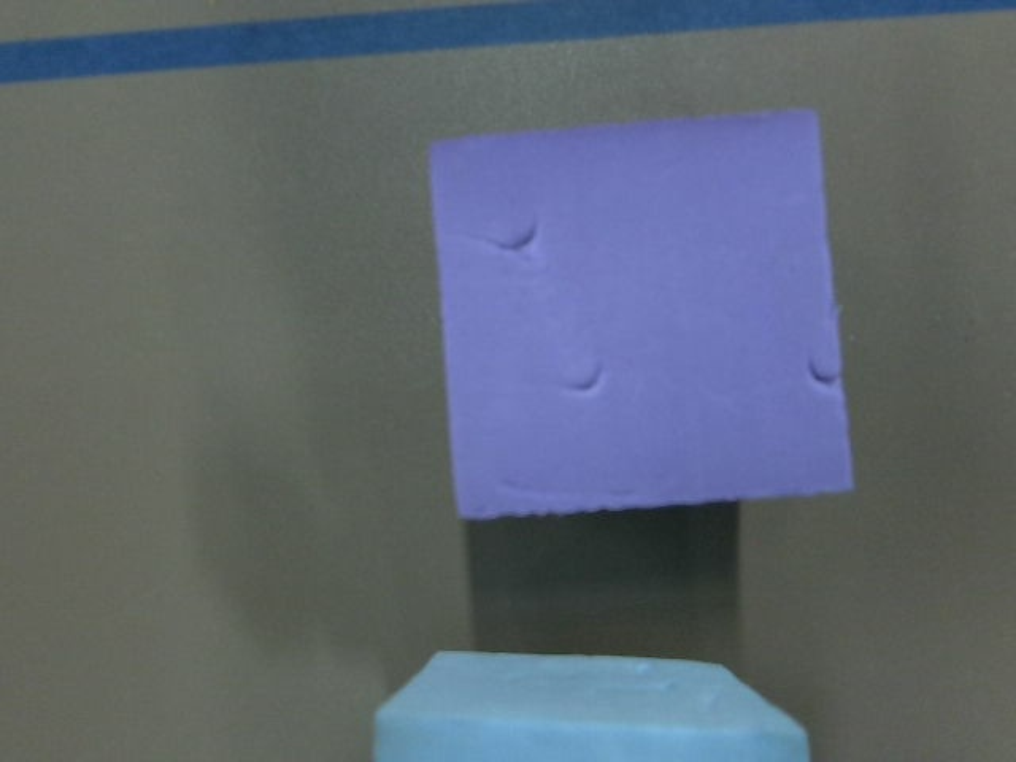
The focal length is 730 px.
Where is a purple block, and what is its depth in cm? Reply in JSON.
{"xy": [635, 318], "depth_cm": 11.3}
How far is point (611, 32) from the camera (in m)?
0.173
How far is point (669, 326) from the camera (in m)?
0.113
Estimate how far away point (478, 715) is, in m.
0.106
